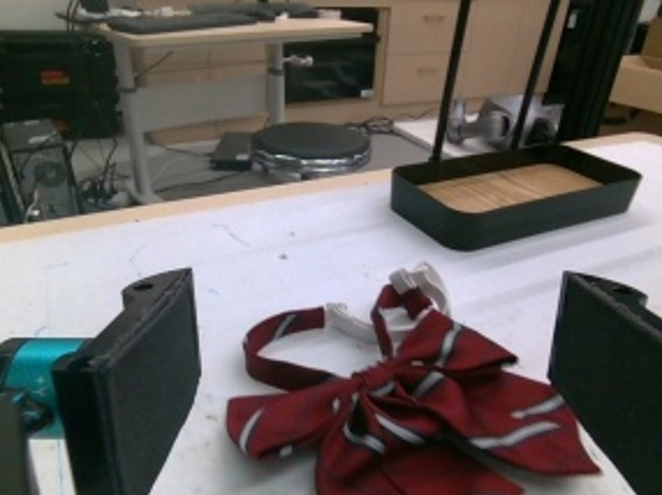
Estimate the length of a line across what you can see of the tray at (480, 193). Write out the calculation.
Physical span ≈ 20.5 cm
Opposite edges: (399, 213), (640, 177)
Span in the image = sqrt((640 - 399)^2 + (213 - 177)^2) = 244 px
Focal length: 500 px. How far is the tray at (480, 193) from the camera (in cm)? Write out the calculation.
Depth = focal length * physical span / span in the image = 500 * 20.5 / 244 = 42.0 cm
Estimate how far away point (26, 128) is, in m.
1.572
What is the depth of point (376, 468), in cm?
19.6
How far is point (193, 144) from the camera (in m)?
2.501
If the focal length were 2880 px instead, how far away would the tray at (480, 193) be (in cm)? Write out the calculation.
Depth = focal length * physical span / span in the image = 2880 * 20.5 / 244 = 242.0 cm
